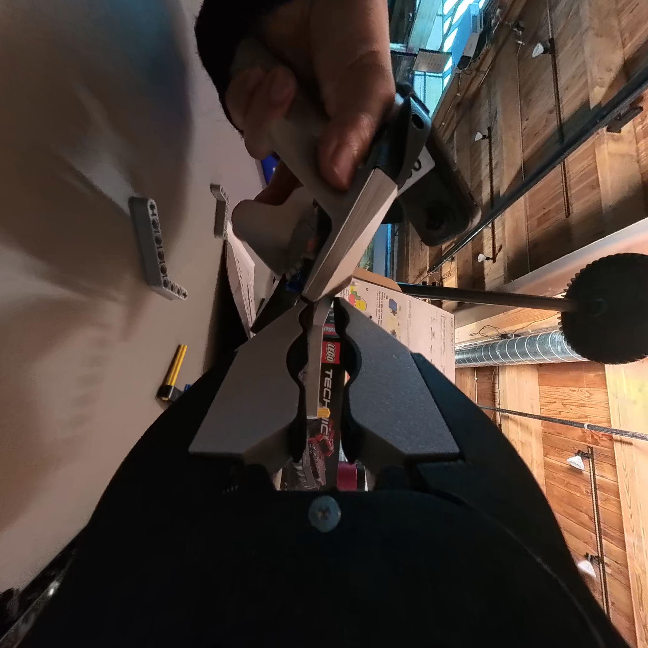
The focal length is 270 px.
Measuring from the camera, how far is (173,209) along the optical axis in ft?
0.563

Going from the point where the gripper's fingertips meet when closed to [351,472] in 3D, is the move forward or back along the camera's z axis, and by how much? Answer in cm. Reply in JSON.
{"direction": "forward", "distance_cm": 38.8}

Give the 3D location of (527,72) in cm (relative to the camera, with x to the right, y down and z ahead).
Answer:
(283.6, -349.9, 378.6)

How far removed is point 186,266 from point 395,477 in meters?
0.191

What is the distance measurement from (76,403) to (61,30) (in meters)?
0.135

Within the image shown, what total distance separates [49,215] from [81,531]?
0.132m

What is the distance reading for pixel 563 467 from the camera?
2792 millimetres

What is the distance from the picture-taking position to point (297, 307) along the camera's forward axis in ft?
0.390

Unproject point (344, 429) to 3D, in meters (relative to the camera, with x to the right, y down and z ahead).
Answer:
(0.006, 0.030, 0.076)

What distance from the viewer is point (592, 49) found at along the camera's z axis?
102.70 inches

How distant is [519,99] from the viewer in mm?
3900

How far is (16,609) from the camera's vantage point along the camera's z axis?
0.090 m

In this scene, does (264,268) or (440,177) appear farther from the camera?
(264,268)

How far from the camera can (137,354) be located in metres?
0.147

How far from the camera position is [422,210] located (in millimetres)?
210

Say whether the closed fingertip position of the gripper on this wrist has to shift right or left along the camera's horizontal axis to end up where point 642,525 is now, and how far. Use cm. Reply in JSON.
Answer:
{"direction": "right", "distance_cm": 212.3}

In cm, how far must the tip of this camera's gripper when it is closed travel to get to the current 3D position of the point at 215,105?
19.3

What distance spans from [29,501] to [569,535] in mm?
4125

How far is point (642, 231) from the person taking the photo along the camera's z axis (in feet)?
4.456

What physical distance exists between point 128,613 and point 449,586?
4.7cm

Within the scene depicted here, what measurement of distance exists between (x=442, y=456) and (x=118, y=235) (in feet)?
0.514

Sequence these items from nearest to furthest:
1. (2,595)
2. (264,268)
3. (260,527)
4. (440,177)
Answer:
(260,527) → (2,595) → (440,177) → (264,268)

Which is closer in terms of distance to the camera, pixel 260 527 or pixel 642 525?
pixel 260 527

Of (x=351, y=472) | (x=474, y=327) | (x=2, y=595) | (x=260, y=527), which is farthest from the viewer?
(x=474, y=327)

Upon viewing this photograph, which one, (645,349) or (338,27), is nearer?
(338,27)

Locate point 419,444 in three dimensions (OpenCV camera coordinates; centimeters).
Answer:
(2.3, 2.9, 6.5)

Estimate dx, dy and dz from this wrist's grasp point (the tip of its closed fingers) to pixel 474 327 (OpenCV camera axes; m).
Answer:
(1.972, 0.056, 3.405)
